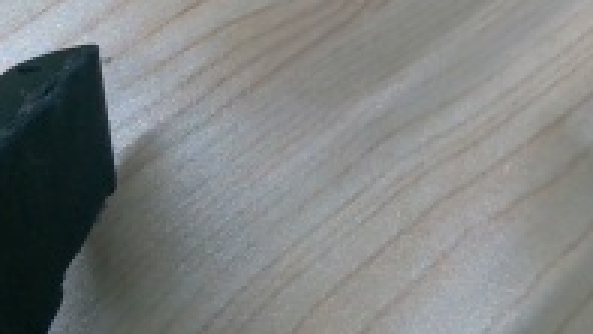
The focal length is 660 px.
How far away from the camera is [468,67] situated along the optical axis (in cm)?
10.8

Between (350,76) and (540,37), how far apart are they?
34mm

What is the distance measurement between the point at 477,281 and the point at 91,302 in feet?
0.183

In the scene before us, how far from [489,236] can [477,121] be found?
19mm

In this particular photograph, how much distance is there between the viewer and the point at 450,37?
10.9 centimetres

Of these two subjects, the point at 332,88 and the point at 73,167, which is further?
the point at 332,88

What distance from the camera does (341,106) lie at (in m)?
0.106

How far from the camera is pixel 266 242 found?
9.9 centimetres

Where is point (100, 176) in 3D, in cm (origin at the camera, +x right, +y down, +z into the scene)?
(-2.7, 0.1, 9.3)

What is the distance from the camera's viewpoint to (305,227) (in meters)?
0.100

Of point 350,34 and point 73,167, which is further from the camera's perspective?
point 350,34

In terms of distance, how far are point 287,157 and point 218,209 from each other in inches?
0.52

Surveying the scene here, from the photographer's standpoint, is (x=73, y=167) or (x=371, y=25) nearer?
(x=73, y=167)

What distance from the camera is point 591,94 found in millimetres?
106

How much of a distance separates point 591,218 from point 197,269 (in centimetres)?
6.0

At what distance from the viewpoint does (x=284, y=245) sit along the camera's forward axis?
0.099m

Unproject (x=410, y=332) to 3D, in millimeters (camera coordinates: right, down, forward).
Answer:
(16, 23, 95)

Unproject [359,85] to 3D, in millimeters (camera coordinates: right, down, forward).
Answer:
(11, -14, 107)

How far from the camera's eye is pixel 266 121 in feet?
0.345

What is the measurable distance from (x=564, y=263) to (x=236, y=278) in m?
0.049

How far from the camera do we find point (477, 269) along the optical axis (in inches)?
3.83
